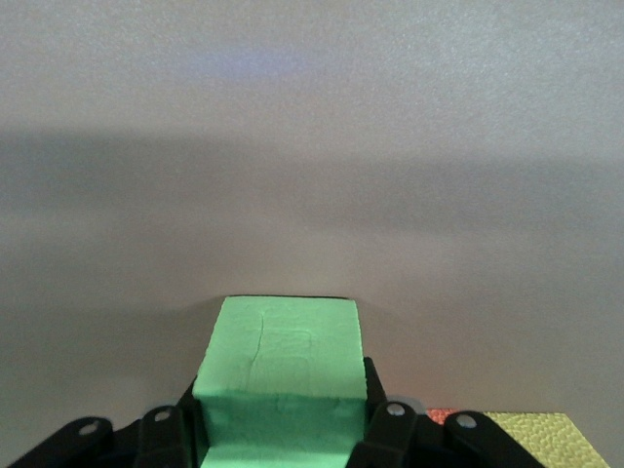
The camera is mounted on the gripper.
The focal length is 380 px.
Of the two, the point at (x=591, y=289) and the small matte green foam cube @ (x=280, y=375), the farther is the point at (x=591, y=289).
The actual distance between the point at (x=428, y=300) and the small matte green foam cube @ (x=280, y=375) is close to 3.6 inches.
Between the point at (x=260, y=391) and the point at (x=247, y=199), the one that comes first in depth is the point at (x=260, y=391).
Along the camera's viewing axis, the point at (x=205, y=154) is 6.2 inches out.
